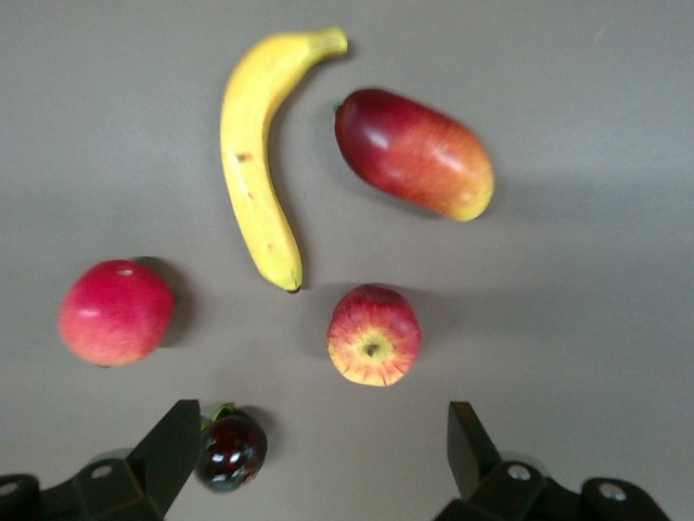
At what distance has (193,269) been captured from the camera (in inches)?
13.86

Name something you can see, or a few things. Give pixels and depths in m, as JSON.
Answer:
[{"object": "apple", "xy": [373, 334], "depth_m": 0.288}, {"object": "all-red round fruit", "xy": [115, 312], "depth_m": 0.294}]

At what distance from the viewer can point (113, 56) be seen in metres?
0.321

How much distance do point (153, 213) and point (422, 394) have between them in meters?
0.272

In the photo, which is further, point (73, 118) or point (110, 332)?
point (73, 118)

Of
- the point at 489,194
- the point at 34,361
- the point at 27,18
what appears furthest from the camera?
the point at 34,361

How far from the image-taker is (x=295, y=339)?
14.12 inches

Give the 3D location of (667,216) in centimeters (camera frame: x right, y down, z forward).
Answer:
(24.2, -3.7, 31.8)

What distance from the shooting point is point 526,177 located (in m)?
0.319

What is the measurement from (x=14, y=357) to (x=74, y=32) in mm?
284

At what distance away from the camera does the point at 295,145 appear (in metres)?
0.327

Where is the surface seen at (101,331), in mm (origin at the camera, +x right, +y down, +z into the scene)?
(-175, 47, 292)

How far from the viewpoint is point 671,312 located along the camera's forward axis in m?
0.332

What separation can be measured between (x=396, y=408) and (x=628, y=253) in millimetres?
225

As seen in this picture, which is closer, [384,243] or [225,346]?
[384,243]

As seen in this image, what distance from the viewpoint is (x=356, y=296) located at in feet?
0.987

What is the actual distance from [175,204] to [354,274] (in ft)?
0.514

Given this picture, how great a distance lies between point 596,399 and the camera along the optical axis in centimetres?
35.0
